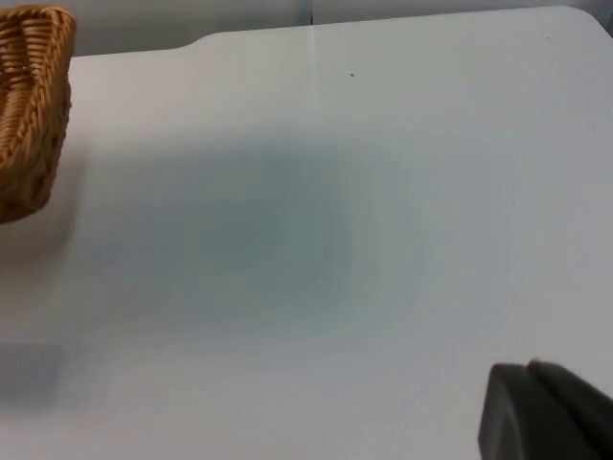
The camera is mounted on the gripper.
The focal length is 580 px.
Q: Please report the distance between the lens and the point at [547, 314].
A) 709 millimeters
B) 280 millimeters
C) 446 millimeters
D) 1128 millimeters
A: C
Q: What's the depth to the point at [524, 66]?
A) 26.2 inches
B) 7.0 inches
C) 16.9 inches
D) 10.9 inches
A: A
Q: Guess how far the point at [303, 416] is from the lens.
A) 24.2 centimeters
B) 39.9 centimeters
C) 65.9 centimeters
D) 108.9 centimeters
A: B
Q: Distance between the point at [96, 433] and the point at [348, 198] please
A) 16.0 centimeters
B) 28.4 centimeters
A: B
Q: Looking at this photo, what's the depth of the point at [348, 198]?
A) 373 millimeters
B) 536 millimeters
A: B
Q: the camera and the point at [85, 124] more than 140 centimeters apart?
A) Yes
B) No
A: B
